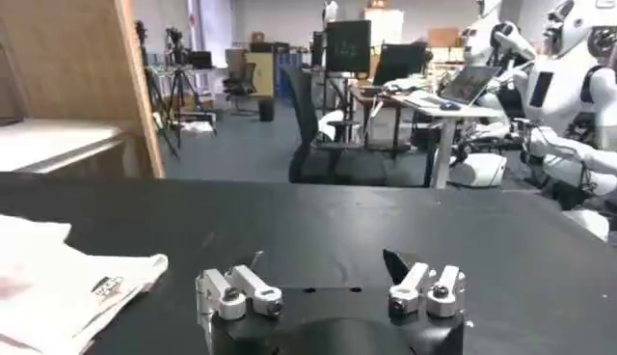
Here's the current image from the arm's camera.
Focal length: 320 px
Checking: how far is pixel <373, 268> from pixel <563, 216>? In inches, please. roughly 14.5 in
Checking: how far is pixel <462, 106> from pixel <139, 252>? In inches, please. roughly 63.1 in
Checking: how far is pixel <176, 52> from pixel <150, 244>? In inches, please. roughly 171.2 in
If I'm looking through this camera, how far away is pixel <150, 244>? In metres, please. Around 0.433 m.
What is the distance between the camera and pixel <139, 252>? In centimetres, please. Around 41.5 cm.
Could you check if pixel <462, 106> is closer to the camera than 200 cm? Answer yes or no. yes
